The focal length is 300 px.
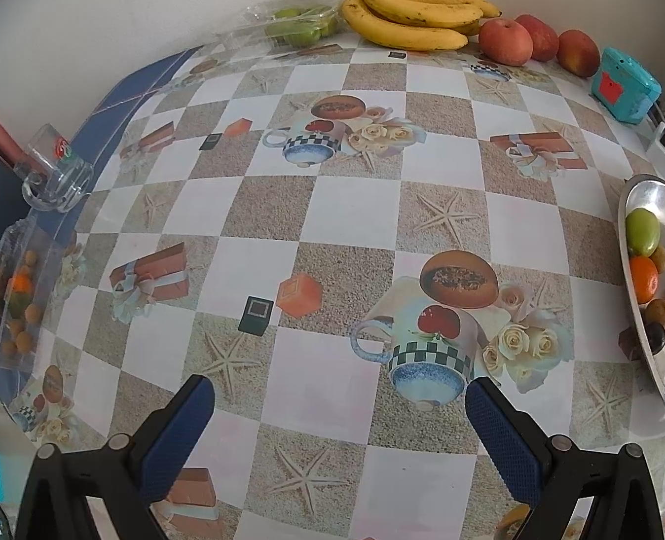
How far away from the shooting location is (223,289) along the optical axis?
0.673 ft

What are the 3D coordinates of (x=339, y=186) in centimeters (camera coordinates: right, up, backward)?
(0.5, 6.4, -22.7)

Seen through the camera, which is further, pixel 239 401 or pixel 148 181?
pixel 148 181

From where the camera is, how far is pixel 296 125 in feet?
0.871

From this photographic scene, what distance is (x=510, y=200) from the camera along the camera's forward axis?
0.200 m

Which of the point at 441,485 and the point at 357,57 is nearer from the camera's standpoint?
the point at 441,485

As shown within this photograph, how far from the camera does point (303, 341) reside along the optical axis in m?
0.181

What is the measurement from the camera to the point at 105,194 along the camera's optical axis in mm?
287

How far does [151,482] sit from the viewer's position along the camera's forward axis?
0.053m

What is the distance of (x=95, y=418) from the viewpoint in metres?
0.177

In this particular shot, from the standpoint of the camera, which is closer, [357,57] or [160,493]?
[160,493]

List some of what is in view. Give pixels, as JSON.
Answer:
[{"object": "metal tray", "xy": [653, 198]}, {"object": "clear box", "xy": [12, 296]}]

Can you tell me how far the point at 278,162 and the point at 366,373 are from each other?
0.606 ft

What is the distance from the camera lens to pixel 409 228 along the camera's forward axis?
202mm

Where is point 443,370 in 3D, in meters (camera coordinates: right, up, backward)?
(0.065, -0.058, -0.161)

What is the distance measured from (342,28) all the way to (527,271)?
1.381ft

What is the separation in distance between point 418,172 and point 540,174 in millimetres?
111

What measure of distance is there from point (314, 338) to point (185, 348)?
9.5 centimetres
